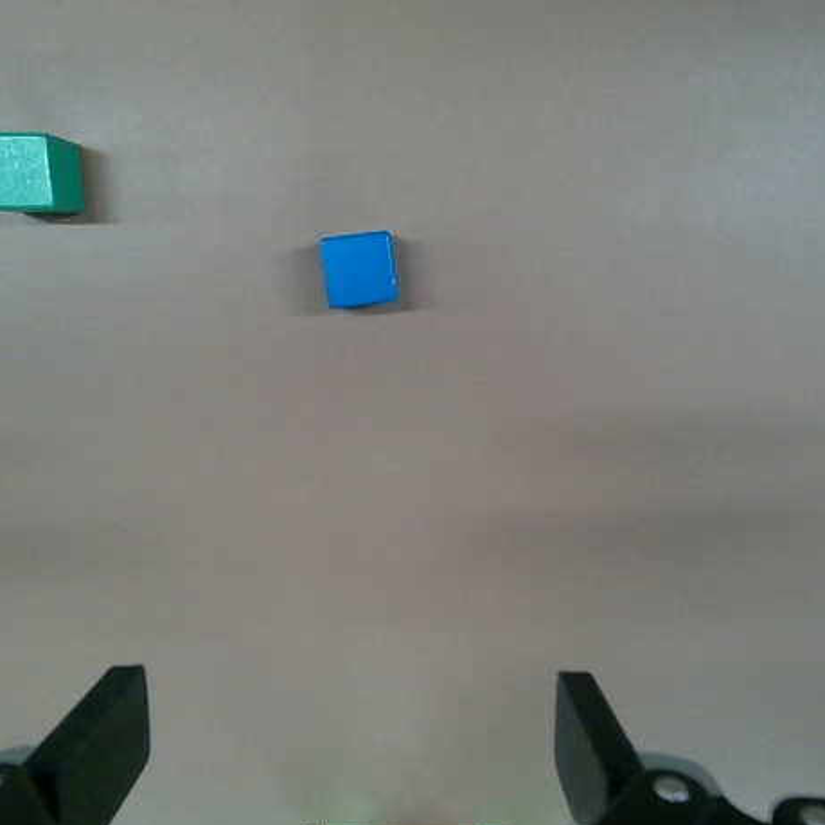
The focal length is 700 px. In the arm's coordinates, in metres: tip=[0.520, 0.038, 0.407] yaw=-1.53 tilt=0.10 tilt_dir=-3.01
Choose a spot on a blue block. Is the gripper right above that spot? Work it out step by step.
Blue block: pixel (356, 272)
Where the gripper would land: (382, 399)
Offset right in the picture: about -0.015 m
Offset up in the picture: about 0.101 m
Picture right, in the arm's axes = (cos(yaw), sin(yaw)) = (cos(-1.53), sin(-1.53)) = (0.041, -0.999)
Picture up, in the arm's axes = (-sin(yaw), cos(yaw)) = (0.999, 0.041)
Move = offset right * picture right + offset up * picture up = -0.015 * (0.041, -0.999) + 0.101 * (0.999, 0.041) = (0.100, 0.019) m
New position = tip + move = (0.520, 0.038) + (0.100, 0.019) = (0.620, 0.057) m
Length of the move = sqrt(0.100^2 + 0.019^2) = 0.102 m
Lined up (within 0.02 m)? 0.102 >= 0.02, so no
